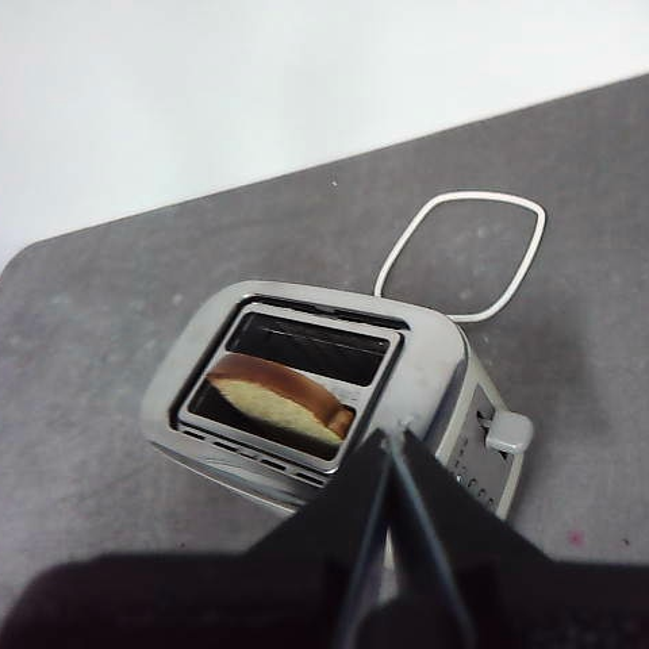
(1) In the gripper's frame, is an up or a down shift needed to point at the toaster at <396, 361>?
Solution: down
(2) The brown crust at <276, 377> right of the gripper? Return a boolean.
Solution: false
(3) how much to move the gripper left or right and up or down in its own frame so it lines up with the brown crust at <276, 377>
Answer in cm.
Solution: 7.7 cm to the left, 9.5 cm down
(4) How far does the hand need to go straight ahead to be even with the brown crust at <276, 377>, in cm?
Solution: about 22.2 cm
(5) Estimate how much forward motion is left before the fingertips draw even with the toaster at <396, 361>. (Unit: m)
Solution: about 0.249 m
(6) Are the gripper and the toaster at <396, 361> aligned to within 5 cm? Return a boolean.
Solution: false
